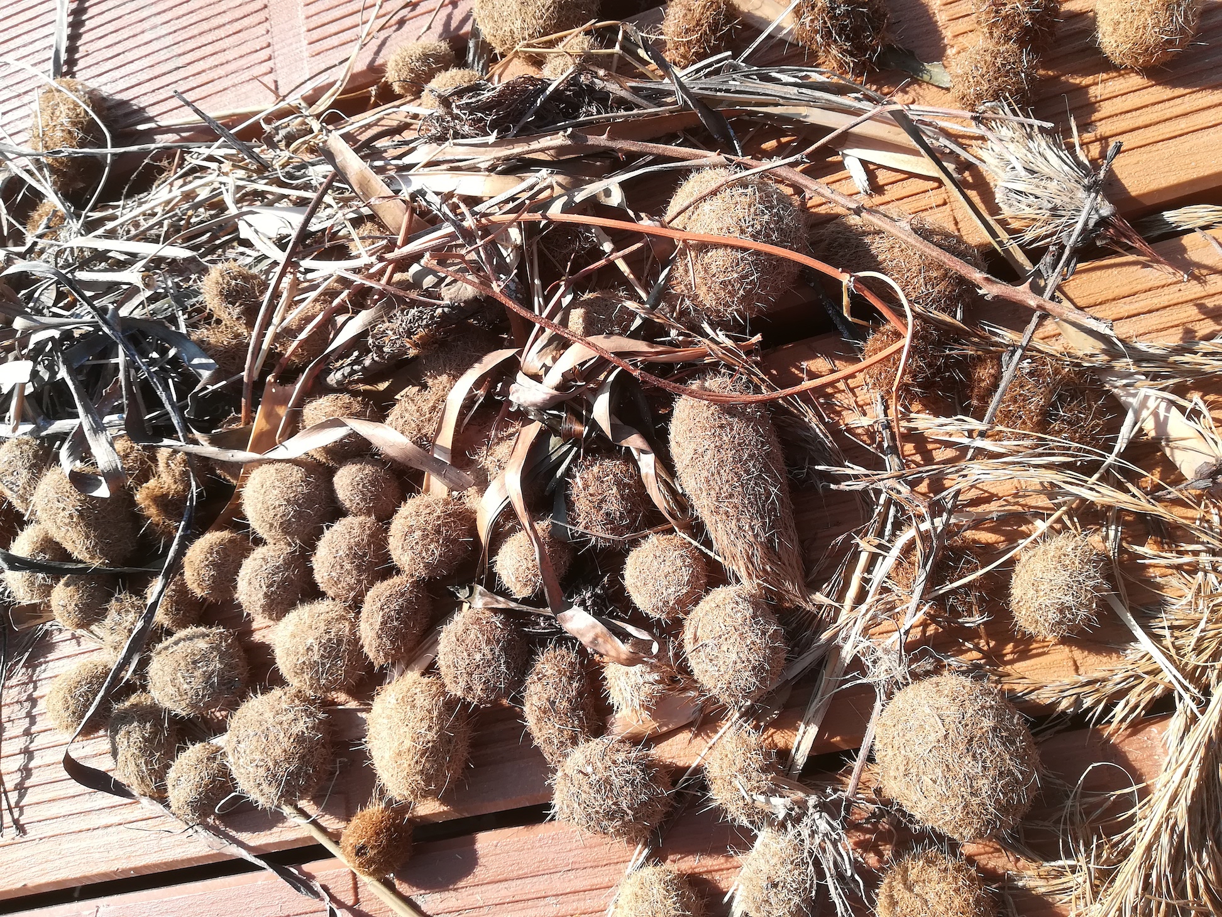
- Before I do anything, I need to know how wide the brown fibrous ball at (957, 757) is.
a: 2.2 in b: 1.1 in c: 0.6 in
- a
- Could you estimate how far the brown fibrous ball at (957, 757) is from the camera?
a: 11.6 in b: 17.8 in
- a
